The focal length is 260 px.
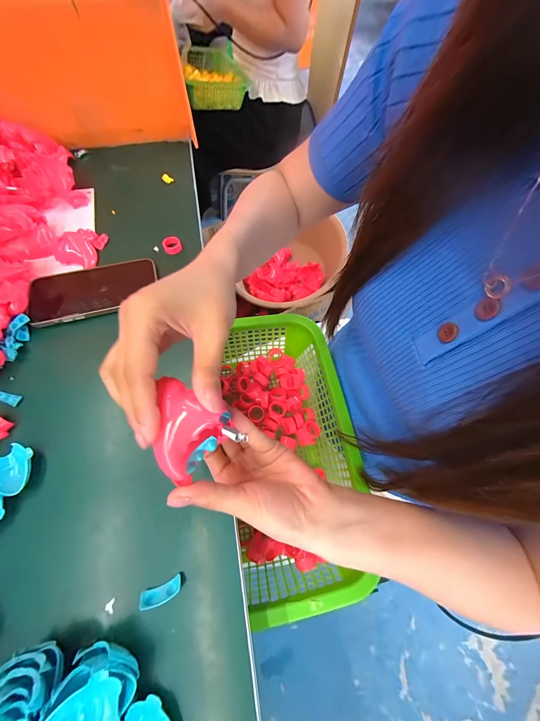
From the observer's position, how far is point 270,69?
80.5 centimetres

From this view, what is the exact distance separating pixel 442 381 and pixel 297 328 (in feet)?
0.815

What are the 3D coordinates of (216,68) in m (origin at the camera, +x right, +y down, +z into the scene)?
(-0.181, -0.988, 0.895)

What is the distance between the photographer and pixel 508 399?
0.140 m

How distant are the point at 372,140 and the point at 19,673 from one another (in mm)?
469

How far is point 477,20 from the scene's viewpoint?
0.103 m

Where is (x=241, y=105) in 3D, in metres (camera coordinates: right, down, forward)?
(-0.092, -0.829, 0.860)

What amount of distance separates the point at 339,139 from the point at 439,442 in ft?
0.898

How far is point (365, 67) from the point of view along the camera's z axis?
213 millimetres

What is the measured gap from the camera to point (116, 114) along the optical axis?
0.607 meters

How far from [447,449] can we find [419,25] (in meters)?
0.270

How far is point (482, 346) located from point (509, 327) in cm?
1.6

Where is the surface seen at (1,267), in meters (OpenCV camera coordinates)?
(-0.329, -0.113, 0.324)

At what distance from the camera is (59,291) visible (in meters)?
0.375

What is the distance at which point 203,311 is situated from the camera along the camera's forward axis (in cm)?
17.9

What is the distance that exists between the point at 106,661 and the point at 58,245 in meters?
0.458

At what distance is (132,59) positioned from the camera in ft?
1.619

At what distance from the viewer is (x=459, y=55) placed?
0.111m

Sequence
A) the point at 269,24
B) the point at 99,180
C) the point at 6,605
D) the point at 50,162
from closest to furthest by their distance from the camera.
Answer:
the point at 6,605 → the point at 50,162 → the point at 99,180 → the point at 269,24

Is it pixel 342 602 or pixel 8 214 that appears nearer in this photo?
pixel 342 602

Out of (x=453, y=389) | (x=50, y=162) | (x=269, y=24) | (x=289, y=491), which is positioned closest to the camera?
(x=453, y=389)

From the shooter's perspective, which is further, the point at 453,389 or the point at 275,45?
the point at 275,45
